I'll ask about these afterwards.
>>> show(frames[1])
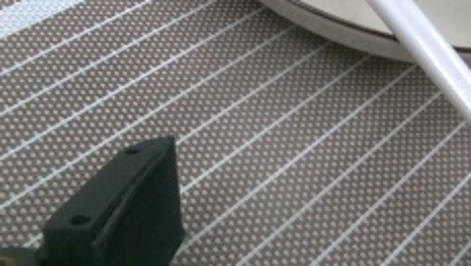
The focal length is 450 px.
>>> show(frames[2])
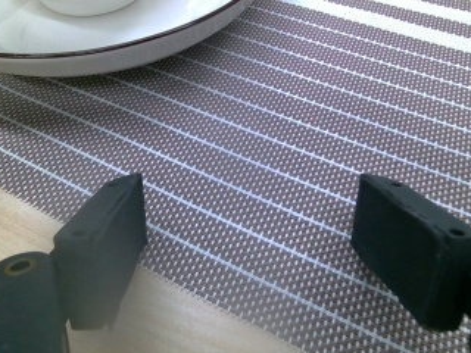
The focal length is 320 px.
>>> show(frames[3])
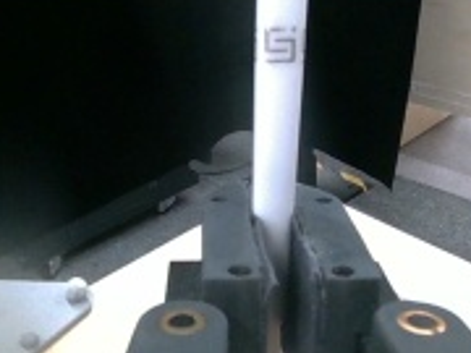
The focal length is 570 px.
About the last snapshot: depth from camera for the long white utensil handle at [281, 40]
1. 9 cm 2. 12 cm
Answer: 1. 9 cm
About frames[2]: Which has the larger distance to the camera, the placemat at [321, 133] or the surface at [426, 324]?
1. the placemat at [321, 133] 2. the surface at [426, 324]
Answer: 1. the placemat at [321, 133]
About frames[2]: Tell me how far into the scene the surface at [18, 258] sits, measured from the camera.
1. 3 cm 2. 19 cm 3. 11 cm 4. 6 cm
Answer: 4. 6 cm
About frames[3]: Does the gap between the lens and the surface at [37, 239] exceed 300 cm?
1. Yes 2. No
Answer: 2. No
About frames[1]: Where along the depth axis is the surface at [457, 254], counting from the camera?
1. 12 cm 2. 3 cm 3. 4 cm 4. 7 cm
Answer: 1. 12 cm
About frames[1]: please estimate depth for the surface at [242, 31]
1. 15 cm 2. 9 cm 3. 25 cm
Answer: 1. 15 cm
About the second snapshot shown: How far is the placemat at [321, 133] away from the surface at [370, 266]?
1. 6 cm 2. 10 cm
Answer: 1. 6 cm
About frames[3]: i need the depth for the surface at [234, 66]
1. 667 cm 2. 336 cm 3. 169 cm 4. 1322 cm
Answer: 3. 169 cm
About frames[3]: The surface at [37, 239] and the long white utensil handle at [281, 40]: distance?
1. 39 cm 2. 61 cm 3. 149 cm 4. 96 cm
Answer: 3. 149 cm
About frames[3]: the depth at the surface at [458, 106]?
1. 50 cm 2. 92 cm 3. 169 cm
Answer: 3. 169 cm
